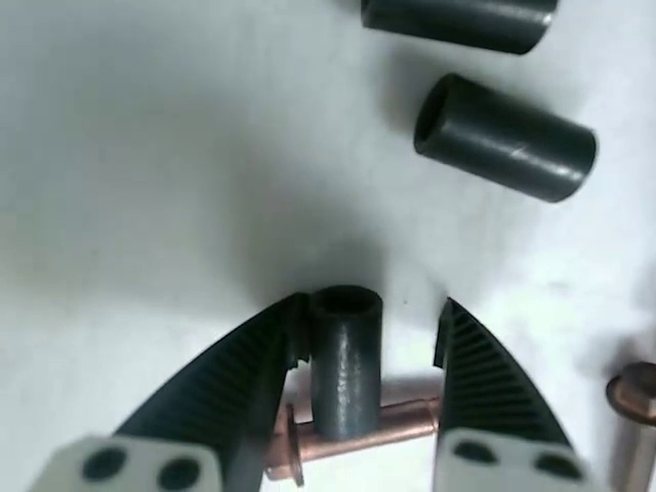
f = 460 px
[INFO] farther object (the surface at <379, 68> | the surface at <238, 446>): the surface at <379, 68>
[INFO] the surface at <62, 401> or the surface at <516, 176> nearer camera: the surface at <516, 176>
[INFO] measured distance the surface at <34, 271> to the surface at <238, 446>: 7.3 centimeters
